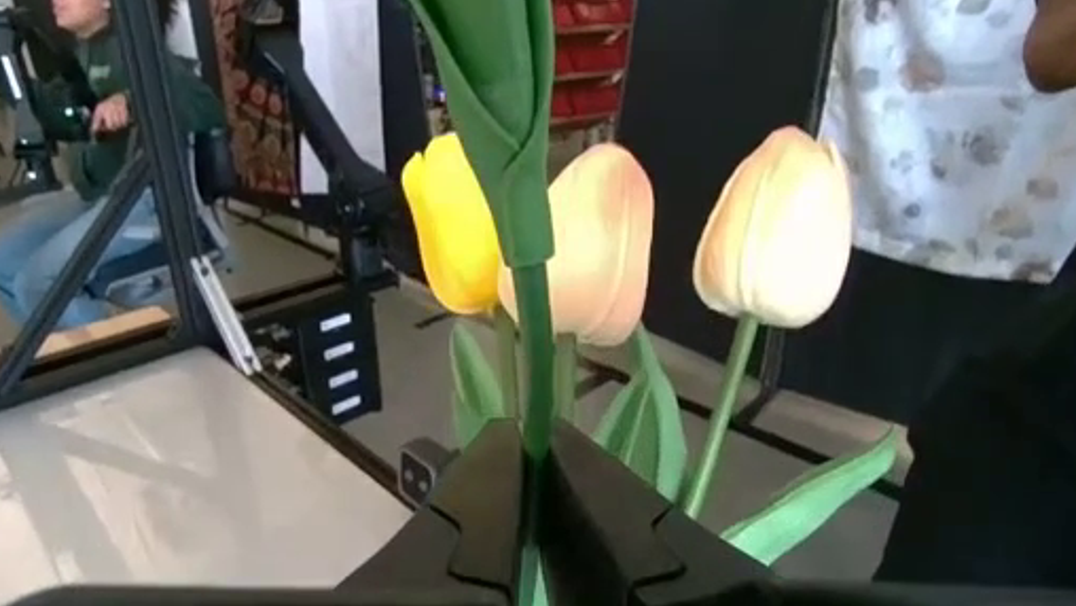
**How far is the green stem seen at (733, 371) from where the picture was taken (inches)? A rough figure will do. Format: JSON**
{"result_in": 7}

**The long leaf seen at (767, 535) is how far from the pale cream-yellow artificial tulip seen at (602, 185) (inches)? A rough figure will do. Format: JSON**
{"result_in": 4}

**depth of the long leaf seen at (767, 535)
(in inches) A rough figure will do. Format: JSON**
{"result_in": 7}

